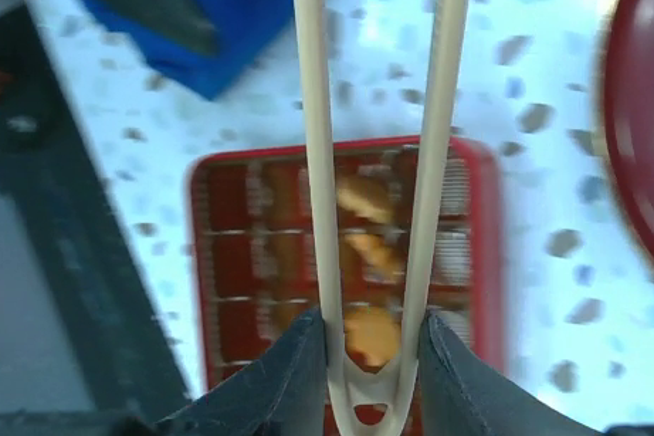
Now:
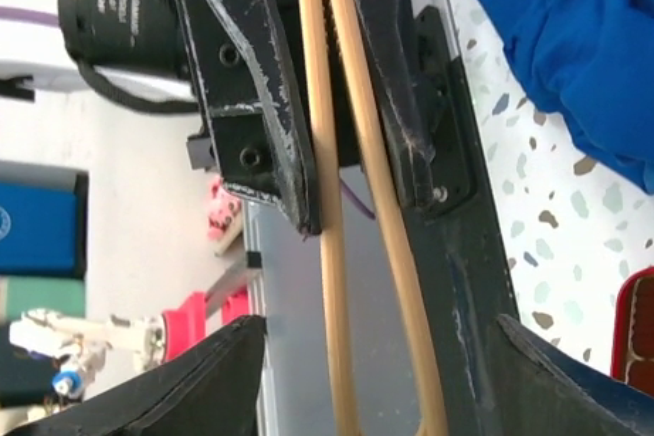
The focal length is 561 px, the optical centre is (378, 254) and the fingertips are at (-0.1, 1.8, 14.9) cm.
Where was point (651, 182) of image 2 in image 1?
[204, 88]
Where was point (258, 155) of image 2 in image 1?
out of view
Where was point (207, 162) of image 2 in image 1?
out of view
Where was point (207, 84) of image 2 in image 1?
out of view
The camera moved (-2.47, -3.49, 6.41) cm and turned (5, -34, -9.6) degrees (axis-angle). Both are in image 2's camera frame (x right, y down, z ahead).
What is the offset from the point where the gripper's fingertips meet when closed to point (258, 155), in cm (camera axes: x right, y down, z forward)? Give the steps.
Same point in image 1: out of view, so can't triangulate
Depth by eye ≈ 16.9 cm
Right of the camera = (x - centre x) × depth / focal length = (258 - 378) × 16.9 / 561 = -3.6 cm
Down from the camera = (y - centre y) × depth / focal length = (155 - 254) × 16.9 / 561 = -3.0 cm
Offset = (right, down, depth) - fingertips = (-3.6, -3.0, 16.9) - (-0.1, 1.8, 14.9) = (-3.5, -4.8, 2.0) cm
Between the fingers? no
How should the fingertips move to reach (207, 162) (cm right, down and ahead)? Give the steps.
Same point in image 1: out of view, so can't triangulate
Depth by eye ≈ 18.3 cm
Right of the camera = (x - centre x) × depth / focal length = (207 - 378) × 18.3 / 561 = -5.6 cm
Down from the camera = (y - centre y) × depth / focal length = (162 - 254) × 18.3 / 561 = -3.0 cm
Offset = (right, down, depth) - fingertips = (-5.6, -3.0, 18.3) - (-0.1, 1.8, 14.9) = (-5.5, -4.8, 3.4) cm
Between the fingers? no
